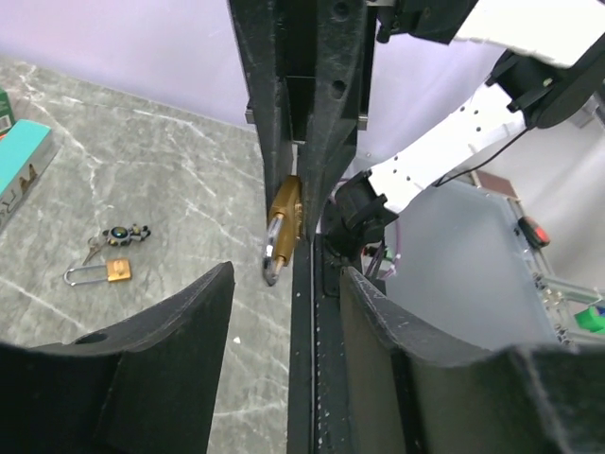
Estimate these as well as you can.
Query: Compute the depth difference, the spot at pixel (450, 105) minus the spot at pixel (255, 438). (Unit: centimetres)
Result: The extra depth of the spot at pixel (450, 105) over the spot at pixel (255, 438) is 32.6 centimetres.
Query: Depth to the spot at pixel (462, 287), please. (Unit: centimetres)
Result: The spot at pixel (462, 287) is at a depth of 69.0 centimetres.
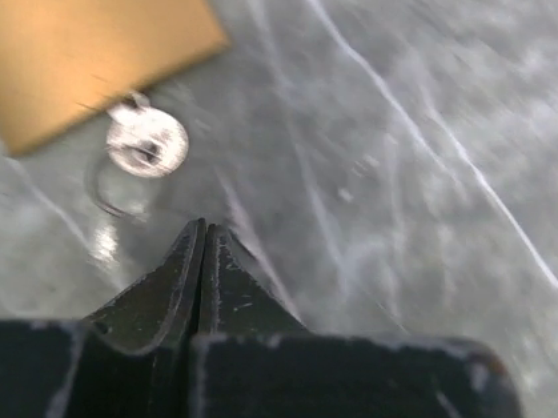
Query: Depth to the spot at pixel (344, 91), please. (Unit: centimetres)
Result: The spot at pixel (344, 91) is at a depth of 15.6 centimetres.
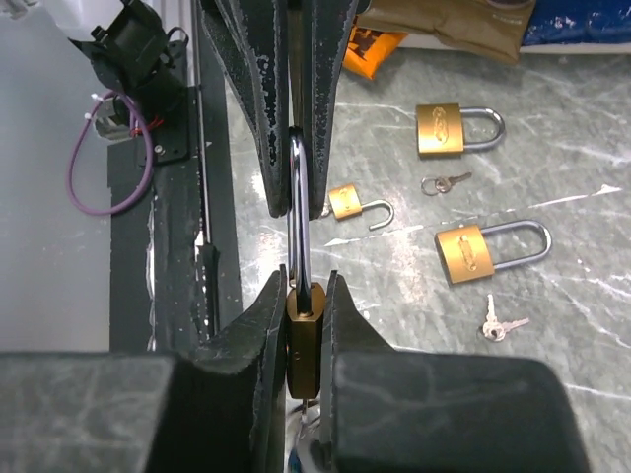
Query: Depth to the spot at pixel (385, 118), please. (Unit: centimetres)
Result: The spot at pixel (385, 118) is at a depth of 48.4 centimetres.
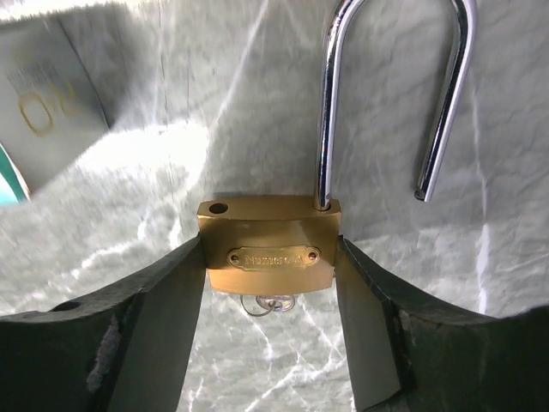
Query: Depth to the spot at pixel (167, 190), please. (Unit: centimetres)
Result: The spot at pixel (167, 190) is at a depth of 14.3 centimetres.
